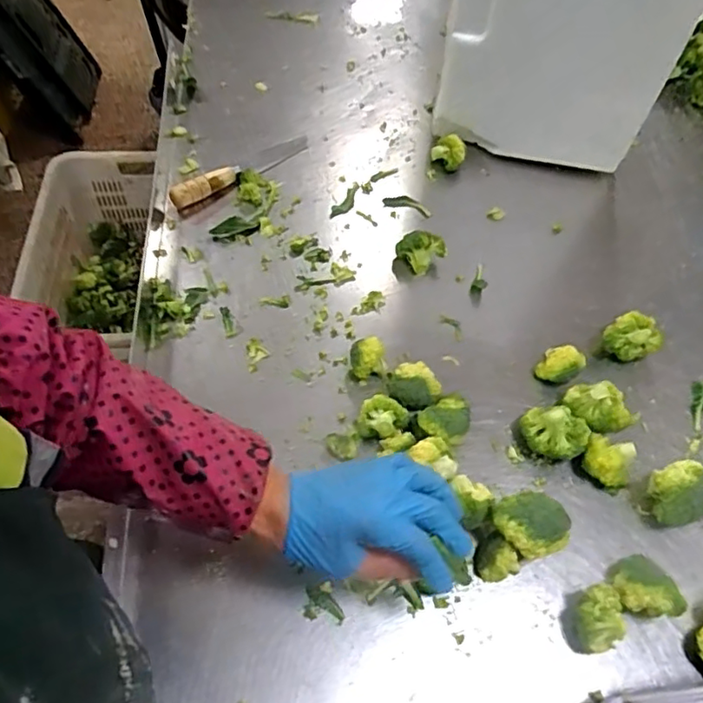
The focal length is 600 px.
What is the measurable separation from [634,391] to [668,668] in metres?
0.264

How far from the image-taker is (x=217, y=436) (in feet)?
1.396

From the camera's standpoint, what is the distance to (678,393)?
25.65 inches

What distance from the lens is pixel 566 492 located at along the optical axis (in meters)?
0.580

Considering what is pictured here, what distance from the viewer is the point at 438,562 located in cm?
43.3

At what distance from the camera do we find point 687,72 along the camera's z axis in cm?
94.0

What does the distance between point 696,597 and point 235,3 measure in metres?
0.987

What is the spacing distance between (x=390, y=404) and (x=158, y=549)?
245 mm

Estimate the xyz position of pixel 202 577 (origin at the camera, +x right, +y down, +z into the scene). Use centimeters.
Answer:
(-12.8, 19.4, 51.9)

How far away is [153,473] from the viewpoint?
40.7 cm

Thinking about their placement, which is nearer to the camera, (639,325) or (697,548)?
(697,548)

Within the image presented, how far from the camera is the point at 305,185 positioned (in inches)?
30.15

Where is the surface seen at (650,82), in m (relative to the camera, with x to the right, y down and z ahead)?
(0.341, -0.307, 0.689)

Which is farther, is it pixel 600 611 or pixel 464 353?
pixel 464 353

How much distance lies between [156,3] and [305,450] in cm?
131.0

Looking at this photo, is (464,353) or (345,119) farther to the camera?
(345,119)

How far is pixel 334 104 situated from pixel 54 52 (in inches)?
48.93

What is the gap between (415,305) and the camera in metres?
0.688

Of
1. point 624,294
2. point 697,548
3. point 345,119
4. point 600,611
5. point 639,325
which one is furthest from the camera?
point 345,119

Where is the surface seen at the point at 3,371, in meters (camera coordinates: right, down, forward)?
(-0.210, 0.012, 0.365)

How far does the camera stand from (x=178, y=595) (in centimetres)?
51.2

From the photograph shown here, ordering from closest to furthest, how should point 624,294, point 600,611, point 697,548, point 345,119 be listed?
point 600,611, point 697,548, point 624,294, point 345,119

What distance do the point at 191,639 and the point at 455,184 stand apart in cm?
61.0
